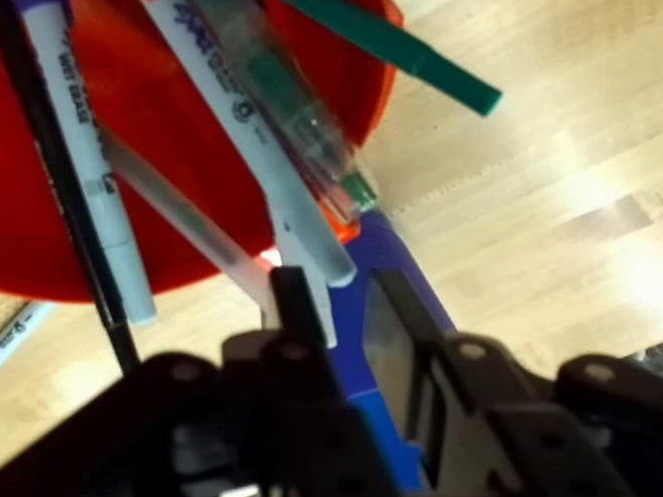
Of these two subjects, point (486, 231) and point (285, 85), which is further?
point (486, 231)

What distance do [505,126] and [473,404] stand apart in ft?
0.68

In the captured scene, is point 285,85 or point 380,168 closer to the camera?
point 285,85

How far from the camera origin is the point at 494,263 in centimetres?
35.8

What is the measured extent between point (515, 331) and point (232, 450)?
300mm

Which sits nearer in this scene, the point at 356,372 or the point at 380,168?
the point at 356,372

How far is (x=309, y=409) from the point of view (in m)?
0.10

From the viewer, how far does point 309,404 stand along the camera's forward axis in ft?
0.34

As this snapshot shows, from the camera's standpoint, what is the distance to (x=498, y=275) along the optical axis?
14.38 inches

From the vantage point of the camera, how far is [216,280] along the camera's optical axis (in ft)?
1.08

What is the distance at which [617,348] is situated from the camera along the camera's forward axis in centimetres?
42.4

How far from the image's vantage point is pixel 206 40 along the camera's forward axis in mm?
169

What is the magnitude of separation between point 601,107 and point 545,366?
168 mm

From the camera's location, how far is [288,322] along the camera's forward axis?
0.15m

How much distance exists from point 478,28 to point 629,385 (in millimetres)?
171

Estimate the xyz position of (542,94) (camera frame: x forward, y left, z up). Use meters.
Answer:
(0.293, -0.077, 0.058)

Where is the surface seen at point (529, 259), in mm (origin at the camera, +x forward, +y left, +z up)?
(361, -89, -5)

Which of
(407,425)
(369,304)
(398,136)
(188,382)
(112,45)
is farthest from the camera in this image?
(398,136)

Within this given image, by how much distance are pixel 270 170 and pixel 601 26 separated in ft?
0.53

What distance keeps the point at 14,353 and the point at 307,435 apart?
277mm

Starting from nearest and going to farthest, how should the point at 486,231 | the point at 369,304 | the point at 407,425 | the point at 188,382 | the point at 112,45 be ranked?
the point at 188,382
the point at 407,425
the point at 369,304
the point at 112,45
the point at 486,231

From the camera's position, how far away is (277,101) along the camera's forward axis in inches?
6.81

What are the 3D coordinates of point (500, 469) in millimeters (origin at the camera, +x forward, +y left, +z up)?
(101, -21, -28)
